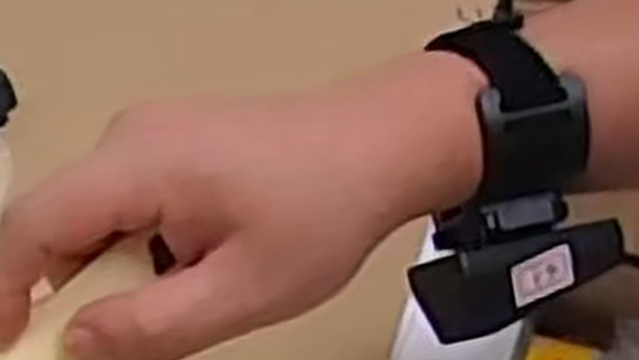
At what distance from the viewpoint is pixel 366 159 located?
400 mm

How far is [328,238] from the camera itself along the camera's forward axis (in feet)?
1.293

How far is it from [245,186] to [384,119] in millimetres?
53

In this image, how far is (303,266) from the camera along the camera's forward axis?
391mm

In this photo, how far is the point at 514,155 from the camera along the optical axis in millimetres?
420

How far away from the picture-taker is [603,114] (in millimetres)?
438

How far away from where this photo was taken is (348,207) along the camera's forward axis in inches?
15.60

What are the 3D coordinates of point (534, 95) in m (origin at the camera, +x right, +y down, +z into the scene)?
(0.067, -0.026, 0.416)

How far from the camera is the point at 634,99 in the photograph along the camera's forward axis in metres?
0.437

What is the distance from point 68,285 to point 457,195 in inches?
4.91

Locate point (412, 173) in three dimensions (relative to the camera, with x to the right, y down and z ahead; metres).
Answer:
(0.028, -0.002, 0.404)

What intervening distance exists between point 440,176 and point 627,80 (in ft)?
0.243

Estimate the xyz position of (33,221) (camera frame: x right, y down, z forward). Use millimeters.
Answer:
(-82, 12, 372)

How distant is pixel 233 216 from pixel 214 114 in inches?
1.48

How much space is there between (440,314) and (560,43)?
9.7cm

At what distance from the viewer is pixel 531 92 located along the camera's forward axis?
0.416 meters

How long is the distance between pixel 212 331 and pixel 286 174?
51 mm

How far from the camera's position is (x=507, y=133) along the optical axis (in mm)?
418
